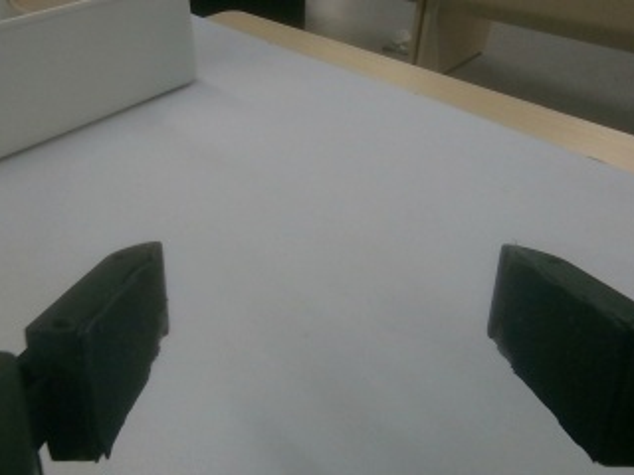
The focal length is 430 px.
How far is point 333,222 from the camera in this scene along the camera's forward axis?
0.277 meters

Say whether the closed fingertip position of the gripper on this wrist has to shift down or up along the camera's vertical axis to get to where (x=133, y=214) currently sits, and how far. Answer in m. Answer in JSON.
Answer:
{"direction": "up", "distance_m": 0.022}

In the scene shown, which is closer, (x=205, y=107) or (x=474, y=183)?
(x=474, y=183)

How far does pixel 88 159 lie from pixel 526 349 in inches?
13.16

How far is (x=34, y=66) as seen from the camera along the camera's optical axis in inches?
12.03

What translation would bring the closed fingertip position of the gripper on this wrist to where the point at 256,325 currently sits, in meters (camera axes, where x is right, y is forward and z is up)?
(-0.033, 0.109, -0.039)

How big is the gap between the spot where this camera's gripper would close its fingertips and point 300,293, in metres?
0.126

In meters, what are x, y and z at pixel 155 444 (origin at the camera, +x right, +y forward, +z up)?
(-0.069, 0.178, -0.088)

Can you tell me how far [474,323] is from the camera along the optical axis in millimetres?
225

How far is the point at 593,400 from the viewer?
74 mm

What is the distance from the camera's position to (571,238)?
0.270 metres

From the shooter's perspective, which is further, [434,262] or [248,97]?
[248,97]

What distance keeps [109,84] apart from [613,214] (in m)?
0.388

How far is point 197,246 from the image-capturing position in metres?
0.261

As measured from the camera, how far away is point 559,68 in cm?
206.8

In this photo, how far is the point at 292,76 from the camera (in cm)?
43.2

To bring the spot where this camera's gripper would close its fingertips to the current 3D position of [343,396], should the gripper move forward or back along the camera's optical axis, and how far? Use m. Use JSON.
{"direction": "forward", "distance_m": 0.083}

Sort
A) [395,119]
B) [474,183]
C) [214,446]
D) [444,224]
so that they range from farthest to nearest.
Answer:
1. [395,119]
2. [474,183]
3. [444,224]
4. [214,446]

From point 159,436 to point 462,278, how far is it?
0.572ft

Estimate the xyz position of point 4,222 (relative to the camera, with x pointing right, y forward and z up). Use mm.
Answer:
(-209, 274, 10)

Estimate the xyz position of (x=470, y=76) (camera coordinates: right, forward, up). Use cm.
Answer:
(69.7, 200.9, 73.8)

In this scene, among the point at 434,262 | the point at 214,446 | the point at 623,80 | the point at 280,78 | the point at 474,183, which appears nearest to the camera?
the point at 214,446

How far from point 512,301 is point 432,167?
240 mm

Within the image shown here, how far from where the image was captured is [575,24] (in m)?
1.439

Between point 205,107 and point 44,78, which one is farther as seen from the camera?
point 205,107

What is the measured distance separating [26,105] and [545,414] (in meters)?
0.388

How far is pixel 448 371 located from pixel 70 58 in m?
0.344
